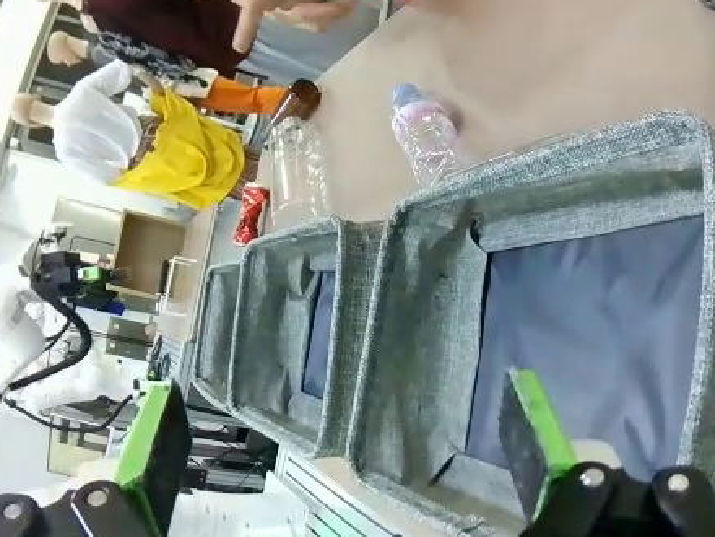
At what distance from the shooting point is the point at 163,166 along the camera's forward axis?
252.0cm

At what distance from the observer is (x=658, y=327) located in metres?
0.299

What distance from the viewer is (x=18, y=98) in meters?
2.221

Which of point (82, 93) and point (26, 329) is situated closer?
point (26, 329)

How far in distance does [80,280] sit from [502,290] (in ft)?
2.831

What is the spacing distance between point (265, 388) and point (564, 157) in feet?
1.780

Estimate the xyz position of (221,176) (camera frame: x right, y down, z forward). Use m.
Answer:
(-0.626, -0.422, 2.648)

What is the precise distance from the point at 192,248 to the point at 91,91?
0.853 metres

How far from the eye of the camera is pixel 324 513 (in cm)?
92.8

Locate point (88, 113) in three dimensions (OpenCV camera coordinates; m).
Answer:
(-1.173, -0.670, 2.325)

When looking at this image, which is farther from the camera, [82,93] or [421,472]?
[82,93]

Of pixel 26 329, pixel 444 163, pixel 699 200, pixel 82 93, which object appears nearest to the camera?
pixel 699 200

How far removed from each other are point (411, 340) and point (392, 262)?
0.066 metres

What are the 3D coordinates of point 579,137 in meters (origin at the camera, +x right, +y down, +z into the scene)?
(0.117, -0.067, 0.290)

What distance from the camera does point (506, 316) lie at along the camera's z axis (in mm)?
426

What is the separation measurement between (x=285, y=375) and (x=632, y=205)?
0.532m

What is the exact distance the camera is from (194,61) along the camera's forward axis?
2.161 metres

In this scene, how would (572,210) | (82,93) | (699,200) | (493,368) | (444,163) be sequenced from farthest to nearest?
(82,93), (444,163), (493,368), (572,210), (699,200)

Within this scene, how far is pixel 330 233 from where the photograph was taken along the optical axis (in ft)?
1.930

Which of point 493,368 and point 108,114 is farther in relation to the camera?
point 108,114

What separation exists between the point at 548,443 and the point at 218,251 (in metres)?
2.453

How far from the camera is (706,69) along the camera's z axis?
0.297 m

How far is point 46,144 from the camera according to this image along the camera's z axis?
532.7 cm
